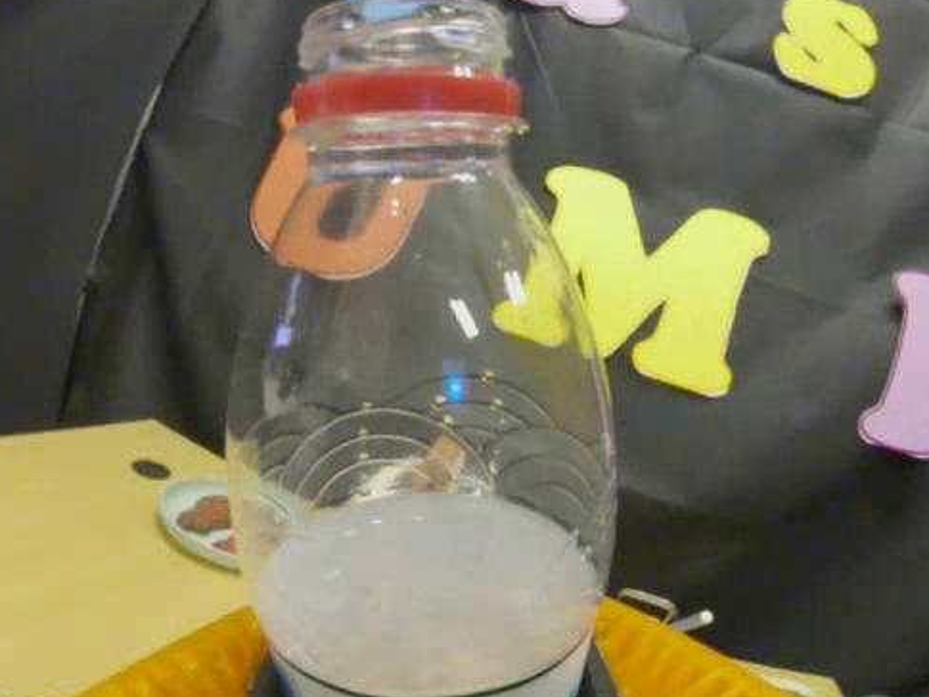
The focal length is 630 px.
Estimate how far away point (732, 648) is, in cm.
74.8
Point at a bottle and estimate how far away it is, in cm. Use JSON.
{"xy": [416, 408], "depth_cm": 8.3}
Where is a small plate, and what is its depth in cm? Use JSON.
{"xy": [186, 491], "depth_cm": 68.4}
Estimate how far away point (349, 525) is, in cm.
8.5
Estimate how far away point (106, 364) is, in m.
1.095
